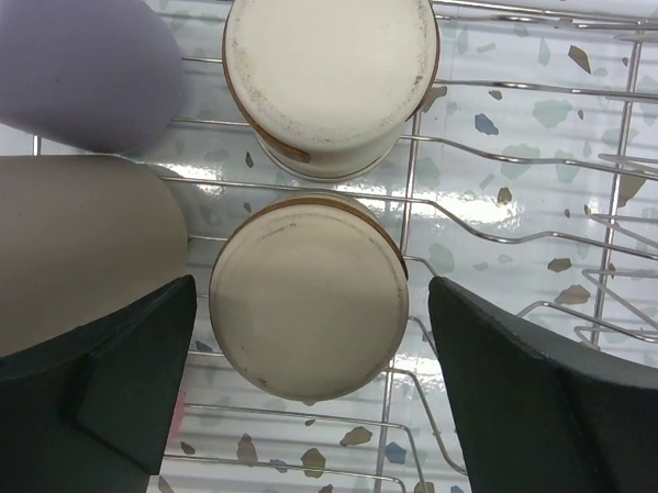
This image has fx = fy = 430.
> How far away is the dish rack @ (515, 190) from the hand's fingertips? A rough figure will do.
159 millimeters
